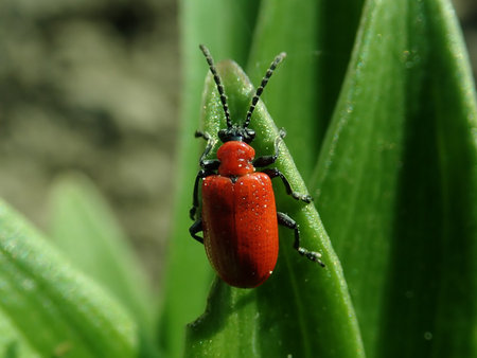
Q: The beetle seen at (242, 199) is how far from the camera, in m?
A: about 0.042 m
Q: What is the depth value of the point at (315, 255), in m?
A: about 0.035 m
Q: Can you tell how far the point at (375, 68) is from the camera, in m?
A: about 0.038 m
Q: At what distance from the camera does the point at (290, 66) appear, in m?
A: about 0.046 m
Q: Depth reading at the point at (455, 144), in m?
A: about 0.037 m
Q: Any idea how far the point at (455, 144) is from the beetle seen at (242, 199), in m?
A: about 0.010 m
